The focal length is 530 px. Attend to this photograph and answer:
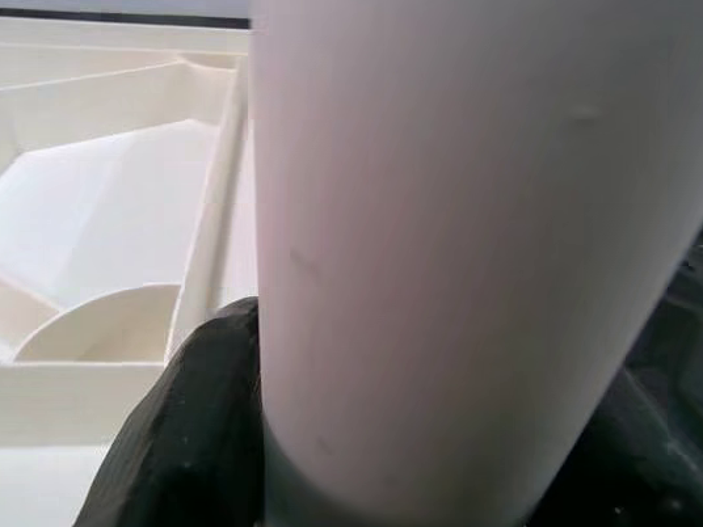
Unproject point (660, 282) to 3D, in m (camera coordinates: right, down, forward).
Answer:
(0.033, 0.002, 0.058)

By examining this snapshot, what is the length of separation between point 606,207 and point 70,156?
0.830 ft

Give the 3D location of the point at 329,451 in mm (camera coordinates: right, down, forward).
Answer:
(-2, 20, 55)

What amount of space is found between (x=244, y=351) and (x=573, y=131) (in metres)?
0.045

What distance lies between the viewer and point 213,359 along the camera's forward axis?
65mm

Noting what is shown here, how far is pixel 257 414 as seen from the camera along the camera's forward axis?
0.204 ft

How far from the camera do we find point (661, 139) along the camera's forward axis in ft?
0.150

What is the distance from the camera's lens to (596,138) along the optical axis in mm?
45

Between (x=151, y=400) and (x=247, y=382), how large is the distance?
0.012m

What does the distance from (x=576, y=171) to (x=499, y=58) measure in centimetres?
1.2

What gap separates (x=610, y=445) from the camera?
5.7 centimetres

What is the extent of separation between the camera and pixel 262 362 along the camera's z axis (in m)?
0.060

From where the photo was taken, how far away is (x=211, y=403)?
0.059 meters

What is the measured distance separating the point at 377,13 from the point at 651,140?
25mm

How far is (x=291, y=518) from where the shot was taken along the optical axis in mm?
63

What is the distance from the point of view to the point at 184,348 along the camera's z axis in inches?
2.73

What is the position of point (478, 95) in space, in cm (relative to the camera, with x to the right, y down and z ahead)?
(1.0, -1.4, 4.4)
